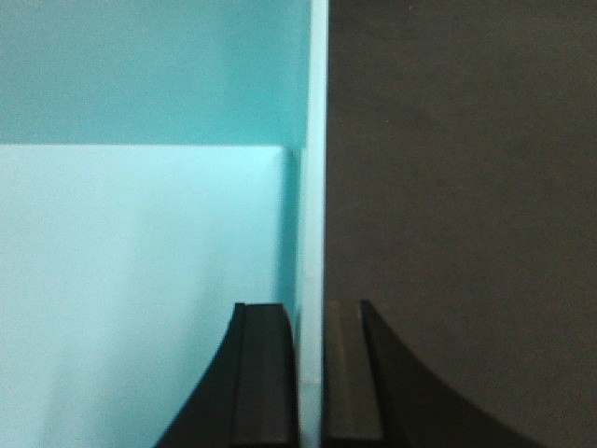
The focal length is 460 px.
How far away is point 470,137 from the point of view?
62.4 centimetres

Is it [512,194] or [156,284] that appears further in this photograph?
[512,194]

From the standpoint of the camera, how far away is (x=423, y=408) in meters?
0.074

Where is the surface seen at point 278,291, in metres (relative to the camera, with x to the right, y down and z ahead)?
(-0.010, 0.039, 0.214)

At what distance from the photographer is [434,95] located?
662mm

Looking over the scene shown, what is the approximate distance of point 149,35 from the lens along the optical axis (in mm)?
221

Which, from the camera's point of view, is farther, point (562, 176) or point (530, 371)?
point (562, 176)

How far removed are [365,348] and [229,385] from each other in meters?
0.029

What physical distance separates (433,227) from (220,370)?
45.3cm

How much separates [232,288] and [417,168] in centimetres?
40.6

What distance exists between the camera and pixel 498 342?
44.2cm

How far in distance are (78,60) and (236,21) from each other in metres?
0.085

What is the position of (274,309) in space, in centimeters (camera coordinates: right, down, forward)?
(-0.6, 2.4, 11.0)

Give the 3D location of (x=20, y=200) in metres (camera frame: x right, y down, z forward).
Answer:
(-0.132, -0.004, 0.219)

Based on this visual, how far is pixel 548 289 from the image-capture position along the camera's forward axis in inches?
18.74

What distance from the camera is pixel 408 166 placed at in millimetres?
566

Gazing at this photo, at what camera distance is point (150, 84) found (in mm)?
242

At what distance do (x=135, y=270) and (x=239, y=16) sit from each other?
0.124 metres

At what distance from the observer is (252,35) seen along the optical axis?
21.7 centimetres

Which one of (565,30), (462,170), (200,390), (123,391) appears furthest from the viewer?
(565,30)

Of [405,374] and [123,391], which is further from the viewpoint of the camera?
[123,391]

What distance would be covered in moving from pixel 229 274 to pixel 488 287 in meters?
0.360

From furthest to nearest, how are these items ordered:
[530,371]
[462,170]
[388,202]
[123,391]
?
[462,170]
[388,202]
[530,371]
[123,391]
